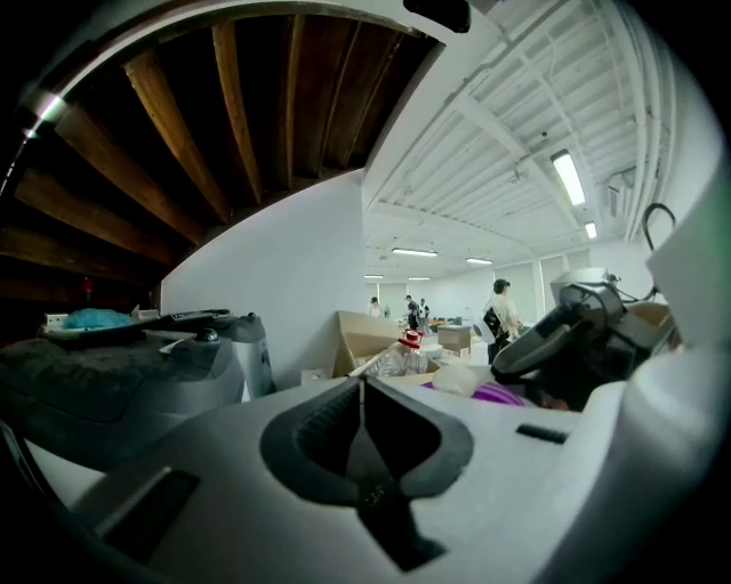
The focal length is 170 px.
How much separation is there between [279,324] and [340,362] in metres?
0.551

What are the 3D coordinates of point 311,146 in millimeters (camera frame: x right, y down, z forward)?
(-354, -1004, 949)

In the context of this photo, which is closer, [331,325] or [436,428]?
[436,428]

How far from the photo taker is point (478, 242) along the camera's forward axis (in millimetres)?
3518

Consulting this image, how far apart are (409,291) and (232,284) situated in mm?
5095

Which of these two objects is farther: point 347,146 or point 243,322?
point 347,146

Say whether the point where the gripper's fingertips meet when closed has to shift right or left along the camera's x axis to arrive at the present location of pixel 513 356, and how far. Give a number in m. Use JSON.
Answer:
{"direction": "right", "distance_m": 0.131}

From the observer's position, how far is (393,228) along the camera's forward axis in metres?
3.064

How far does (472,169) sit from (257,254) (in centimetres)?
234.0

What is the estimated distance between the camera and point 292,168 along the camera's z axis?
113.0cm

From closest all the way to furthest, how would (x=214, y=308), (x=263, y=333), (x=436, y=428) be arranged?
1. (x=436, y=428)
2. (x=263, y=333)
3. (x=214, y=308)

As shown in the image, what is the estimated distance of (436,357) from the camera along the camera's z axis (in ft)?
12.699

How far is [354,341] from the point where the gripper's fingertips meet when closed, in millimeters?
1108

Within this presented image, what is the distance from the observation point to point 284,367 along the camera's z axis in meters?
1.190

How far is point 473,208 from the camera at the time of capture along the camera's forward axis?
2309mm

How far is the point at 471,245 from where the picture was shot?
3.766m

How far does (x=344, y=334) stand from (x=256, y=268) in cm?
81.6

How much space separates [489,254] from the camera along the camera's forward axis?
4.207 meters

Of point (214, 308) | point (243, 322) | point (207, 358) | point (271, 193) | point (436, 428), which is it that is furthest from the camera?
point (271, 193)

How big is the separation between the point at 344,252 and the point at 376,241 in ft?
7.699

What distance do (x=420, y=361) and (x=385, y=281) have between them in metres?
4.379

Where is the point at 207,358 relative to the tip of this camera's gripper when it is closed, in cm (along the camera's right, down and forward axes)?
(-25.4, 5.2, 9.7)

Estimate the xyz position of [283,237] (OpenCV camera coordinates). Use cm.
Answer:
(-61.4, -42.4, 123.9)

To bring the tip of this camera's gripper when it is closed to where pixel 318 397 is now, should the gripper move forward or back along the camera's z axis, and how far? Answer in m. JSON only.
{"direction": "back", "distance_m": 0.032}

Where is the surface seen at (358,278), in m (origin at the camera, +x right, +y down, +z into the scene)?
(-0.041, -0.115, 1.484)

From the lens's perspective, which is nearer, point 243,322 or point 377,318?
point 243,322

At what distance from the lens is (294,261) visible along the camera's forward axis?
1269mm
